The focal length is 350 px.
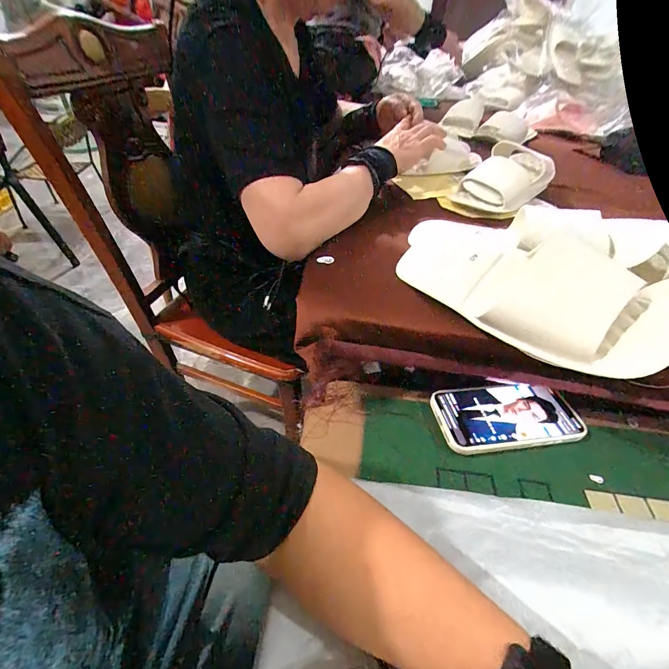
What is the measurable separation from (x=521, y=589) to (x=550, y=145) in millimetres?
1033

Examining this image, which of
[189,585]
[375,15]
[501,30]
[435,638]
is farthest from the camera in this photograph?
[501,30]

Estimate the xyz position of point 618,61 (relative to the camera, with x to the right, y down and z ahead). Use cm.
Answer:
(82.7, -79.3, 102.4)

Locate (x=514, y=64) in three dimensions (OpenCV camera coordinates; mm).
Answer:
(535, -802, 1047)

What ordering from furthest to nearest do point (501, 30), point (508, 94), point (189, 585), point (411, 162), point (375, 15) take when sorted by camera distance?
point (501, 30) > point (508, 94) > point (375, 15) > point (411, 162) > point (189, 585)

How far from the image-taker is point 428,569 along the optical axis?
0.240 m

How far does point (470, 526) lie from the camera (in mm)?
331

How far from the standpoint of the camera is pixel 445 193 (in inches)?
23.84

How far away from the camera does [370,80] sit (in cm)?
104.4

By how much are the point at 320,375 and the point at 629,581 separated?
0.330 meters

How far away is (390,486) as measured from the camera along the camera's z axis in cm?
34.9

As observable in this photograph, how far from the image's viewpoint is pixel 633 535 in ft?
1.080

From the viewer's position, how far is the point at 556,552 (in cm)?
32.0

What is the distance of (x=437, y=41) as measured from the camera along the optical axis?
1.210 metres

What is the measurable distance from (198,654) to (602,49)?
5.276 ft

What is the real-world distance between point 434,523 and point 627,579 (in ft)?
0.548

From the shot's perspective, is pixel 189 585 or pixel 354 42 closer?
pixel 189 585

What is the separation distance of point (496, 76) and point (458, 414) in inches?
50.27

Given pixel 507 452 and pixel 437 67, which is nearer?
pixel 507 452

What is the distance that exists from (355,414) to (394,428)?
48mm

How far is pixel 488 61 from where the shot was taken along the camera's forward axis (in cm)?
118.4

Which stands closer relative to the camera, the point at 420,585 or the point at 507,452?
the point at 420,585

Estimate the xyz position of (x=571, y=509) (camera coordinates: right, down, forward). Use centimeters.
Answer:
(22.9, 16.9, 34.0)
